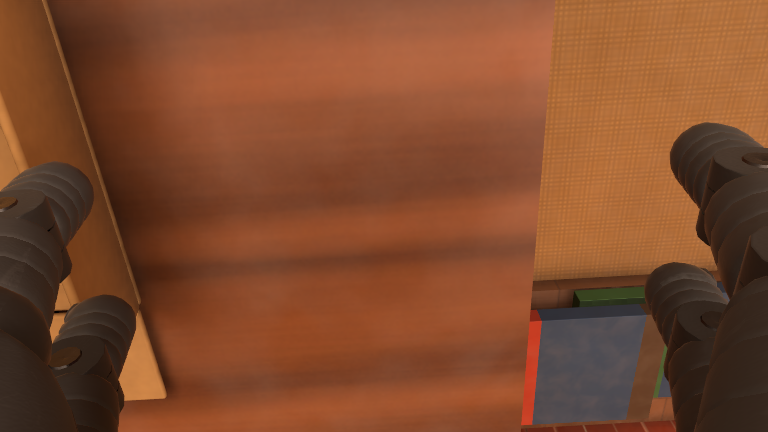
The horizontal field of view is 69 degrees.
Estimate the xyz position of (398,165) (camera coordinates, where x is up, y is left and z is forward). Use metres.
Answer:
(0.019, -0.005, 0.209)

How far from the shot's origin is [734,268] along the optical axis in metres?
0.083

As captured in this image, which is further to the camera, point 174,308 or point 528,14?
point 174,308

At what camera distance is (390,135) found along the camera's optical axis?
204mm

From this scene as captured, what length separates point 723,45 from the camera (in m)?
1.036

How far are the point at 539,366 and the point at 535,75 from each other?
1.109 meters

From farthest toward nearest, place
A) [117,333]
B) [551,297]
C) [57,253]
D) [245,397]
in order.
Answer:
1. [551,297]
2. [245,397]
3. [117,333]
4. [57,253]

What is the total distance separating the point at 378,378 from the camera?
25.8 cm

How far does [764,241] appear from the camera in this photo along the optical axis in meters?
0.076

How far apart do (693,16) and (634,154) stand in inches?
10.72

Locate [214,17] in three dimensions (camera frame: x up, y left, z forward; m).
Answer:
(0.066, 0.056, 0.184)

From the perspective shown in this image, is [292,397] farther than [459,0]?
Yes

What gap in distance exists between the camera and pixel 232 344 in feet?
0.810

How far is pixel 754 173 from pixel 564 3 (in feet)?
3.310

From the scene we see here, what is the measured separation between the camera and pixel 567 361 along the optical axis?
119.4 cm

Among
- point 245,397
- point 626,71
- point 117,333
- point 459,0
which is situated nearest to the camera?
point 117,333

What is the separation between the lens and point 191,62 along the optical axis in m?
0.190

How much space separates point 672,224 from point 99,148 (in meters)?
1.246

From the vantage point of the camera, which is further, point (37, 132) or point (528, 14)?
point (528, 14)

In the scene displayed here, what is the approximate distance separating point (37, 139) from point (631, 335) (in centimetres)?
121.1

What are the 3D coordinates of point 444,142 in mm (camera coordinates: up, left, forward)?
(27, -22, 205)

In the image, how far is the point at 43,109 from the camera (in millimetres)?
166

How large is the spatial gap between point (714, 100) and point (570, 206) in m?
0.337
